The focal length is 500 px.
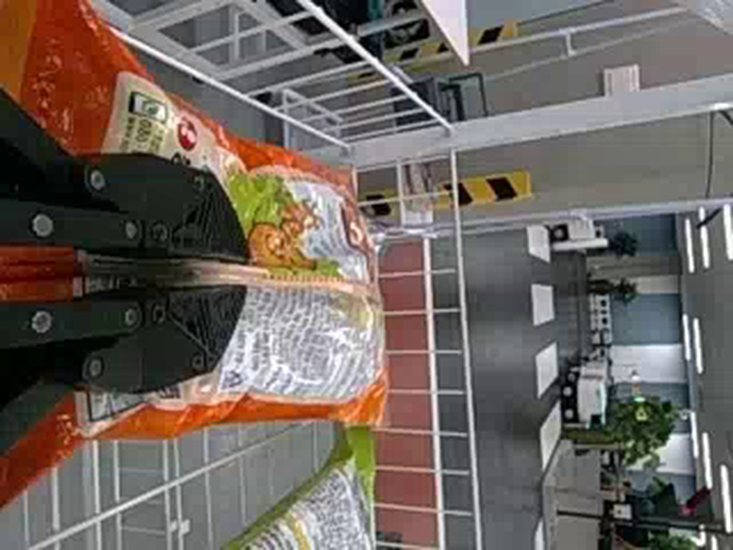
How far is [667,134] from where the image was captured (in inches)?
65.22

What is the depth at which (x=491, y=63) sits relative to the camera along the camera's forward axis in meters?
1.968

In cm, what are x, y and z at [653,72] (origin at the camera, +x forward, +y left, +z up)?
(167.5, -103.0, 72.9)

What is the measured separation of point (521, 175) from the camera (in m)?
1.855

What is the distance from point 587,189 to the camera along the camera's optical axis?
1.784 meters

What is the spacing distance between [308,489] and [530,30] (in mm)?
2108

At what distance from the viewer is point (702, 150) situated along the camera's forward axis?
1608 millimetres

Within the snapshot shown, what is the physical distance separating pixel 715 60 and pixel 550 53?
1.865 ft

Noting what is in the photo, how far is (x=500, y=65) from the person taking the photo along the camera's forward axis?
195.0 cm

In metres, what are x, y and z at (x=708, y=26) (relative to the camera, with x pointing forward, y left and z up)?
(1.598, -1.186, 0.865)

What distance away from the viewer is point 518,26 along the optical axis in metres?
1.953

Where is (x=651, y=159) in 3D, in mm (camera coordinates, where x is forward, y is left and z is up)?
(1682, -1022, 416)

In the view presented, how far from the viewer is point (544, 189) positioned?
1.861 metres

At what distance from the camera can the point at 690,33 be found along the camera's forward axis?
1624mm

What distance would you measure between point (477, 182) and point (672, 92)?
5.719ft
